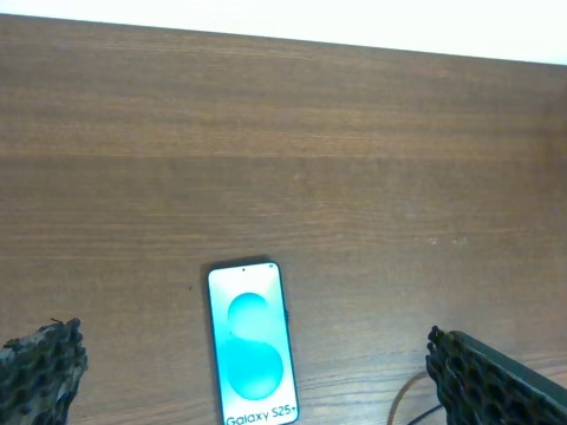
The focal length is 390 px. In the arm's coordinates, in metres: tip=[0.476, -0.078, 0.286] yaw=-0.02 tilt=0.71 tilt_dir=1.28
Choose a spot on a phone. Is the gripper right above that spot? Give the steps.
Phone: pixel (246, 294)
Spot straight below the gripper: (192, 310)
Offset right in the image ≈ 0.052 m
Offset up in the image ≈ 0.017 m
Image right, in the arm's axes = (cos(yaw), sin(yaw)) = (cos(-0.02), sin(-0.02)) = (1.000, -0.020)
Image up, in the arm's axes = (-sin(yaw), cos(yaw)) = (0.020, 1.000)
Move = offset right × image right + offset up × image up = 0.052 × (1.000, -0.020) + 0.017 × (0.020, 1.000) = (0.052, 0.016) m
Goal = tip + move = (0.476, -0.078) + (0.052, 0.016) = (0.528, -0.062) m
Length of the move = √(0.052² + 0.016²) = 0.054 m
Lined up (within 0.02 m)? 0.054 ≥ 0.02, so no
